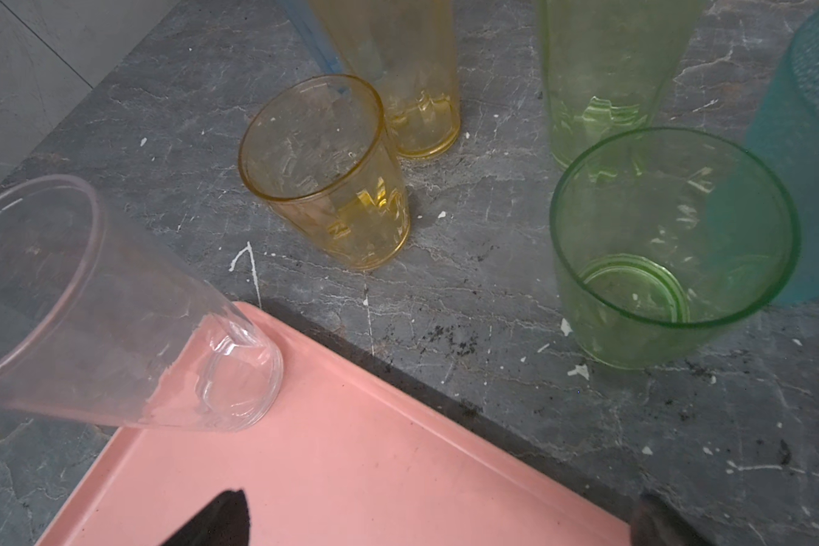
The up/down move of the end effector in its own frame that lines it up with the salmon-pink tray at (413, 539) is 11.4 centimetres down.
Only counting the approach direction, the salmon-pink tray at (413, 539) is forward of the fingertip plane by 6.6 centimetres.
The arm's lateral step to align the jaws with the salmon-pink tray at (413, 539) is 1.0 centimetres left.
